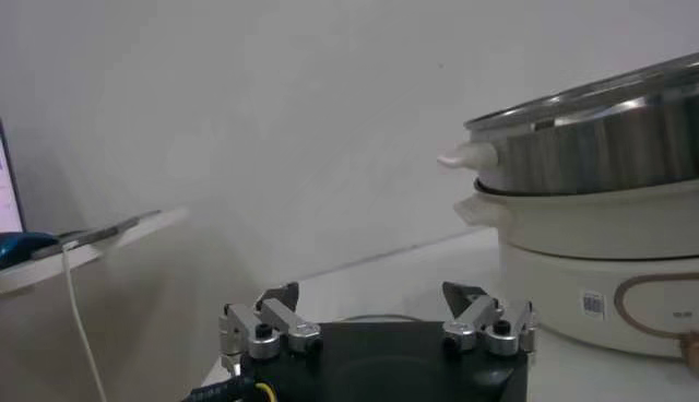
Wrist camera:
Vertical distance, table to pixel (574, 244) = 4.0 in
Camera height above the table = 8.9 in
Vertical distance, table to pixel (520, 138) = 7.7 in
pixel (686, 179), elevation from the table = 5.8 in
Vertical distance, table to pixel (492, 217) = 4.9 in
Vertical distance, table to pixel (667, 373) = 0.0 in
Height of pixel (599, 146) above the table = 7.0 in
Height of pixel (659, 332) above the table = 1.3 in
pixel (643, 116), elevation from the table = 7.6 in
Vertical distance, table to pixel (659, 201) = 5.3 in
